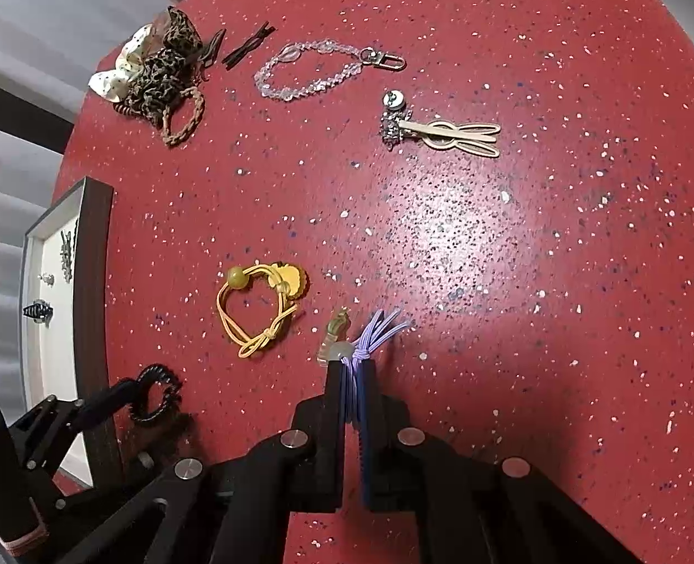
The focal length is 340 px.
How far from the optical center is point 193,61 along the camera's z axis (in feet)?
0.825

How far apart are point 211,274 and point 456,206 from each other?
0.152 m

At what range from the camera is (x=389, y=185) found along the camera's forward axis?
0.173 metres

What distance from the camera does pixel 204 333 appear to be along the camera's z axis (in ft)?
0.661

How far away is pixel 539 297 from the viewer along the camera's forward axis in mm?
140

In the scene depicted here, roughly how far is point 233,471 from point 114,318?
0.797ft

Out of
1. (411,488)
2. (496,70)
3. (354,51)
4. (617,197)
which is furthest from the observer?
(354,51)

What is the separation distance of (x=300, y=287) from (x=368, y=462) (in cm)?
11.3

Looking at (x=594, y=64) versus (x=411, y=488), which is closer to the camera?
(x=411, y=488)

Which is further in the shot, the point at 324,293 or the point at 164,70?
the point at 164,70

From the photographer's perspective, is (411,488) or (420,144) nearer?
(411,488)

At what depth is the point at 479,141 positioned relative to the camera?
0.158m

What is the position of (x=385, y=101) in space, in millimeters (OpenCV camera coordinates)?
(22, -104, 174)

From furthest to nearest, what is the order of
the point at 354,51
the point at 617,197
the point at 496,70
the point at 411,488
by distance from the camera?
1. the point at 354,51
2. the point at 496,70
3. the point at 617,197
4. the point at 411,488

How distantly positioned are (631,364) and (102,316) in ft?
1.237

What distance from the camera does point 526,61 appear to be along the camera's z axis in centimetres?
15.3

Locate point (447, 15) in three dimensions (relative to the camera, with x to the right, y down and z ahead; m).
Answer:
(0.070, -0.186, 0.175)

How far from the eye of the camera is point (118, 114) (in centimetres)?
29.7

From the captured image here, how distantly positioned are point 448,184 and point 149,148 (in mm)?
261

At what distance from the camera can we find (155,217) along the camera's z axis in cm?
23.4

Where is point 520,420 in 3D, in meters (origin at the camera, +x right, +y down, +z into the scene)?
(0.082, 0.065, 0.135)

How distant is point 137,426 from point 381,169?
262 mm

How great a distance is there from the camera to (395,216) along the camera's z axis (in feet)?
0.555
